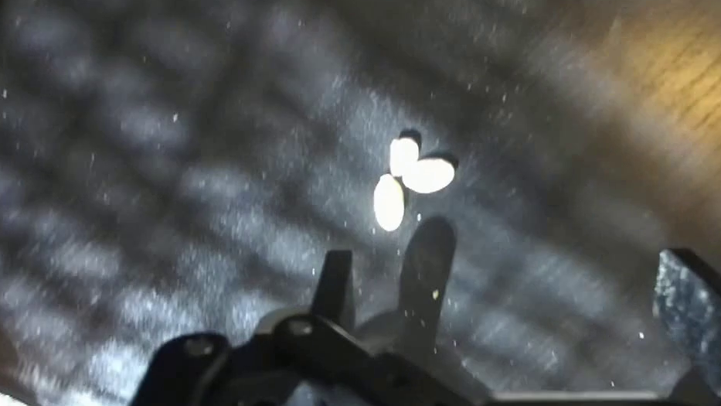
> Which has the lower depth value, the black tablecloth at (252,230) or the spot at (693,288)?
The spot at (693,288).
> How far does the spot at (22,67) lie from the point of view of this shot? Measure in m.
Around 0.273 m.
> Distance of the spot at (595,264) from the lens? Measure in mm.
Around 245 mm.
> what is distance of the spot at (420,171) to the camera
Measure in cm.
Around 25.0 cm.
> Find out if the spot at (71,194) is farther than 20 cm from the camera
Yes.
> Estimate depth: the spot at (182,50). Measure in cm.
Around 25.8 cm.
